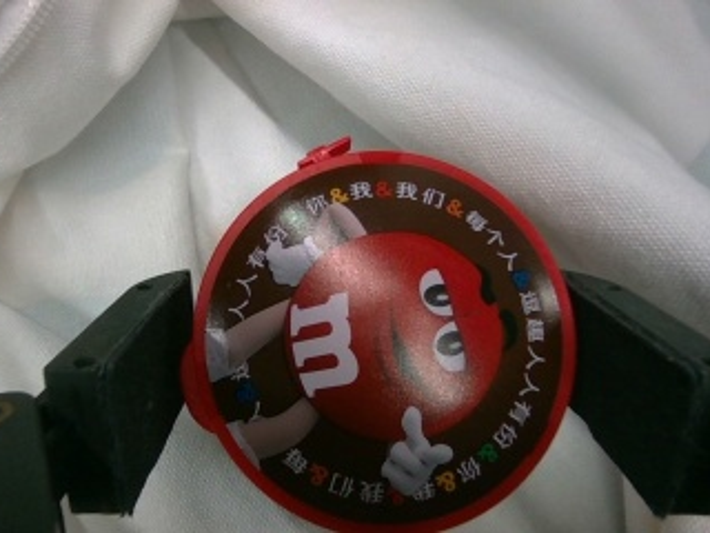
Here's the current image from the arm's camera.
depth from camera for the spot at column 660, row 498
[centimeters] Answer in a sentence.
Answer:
The distance from the camera to the spot at column 660, row 498 is 6.9 cm.
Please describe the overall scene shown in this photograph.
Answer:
A round container with a red rim and a cartoon candy character on its face is positioned between two black gripper jaws. Chinese characters and colourful ampersands run around the border of its dark brown face. Folded, pale fabric fills the background.
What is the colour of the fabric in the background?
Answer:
White
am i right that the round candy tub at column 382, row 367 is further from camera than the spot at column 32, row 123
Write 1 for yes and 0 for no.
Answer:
0
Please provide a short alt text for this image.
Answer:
A round, red-rimmed M&M's container sits between the black jaws of a gripper above draped cloth.
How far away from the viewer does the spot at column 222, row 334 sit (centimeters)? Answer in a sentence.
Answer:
In this image, the depth of the spot at column 222, row 334 is roughly 7.7 cm.
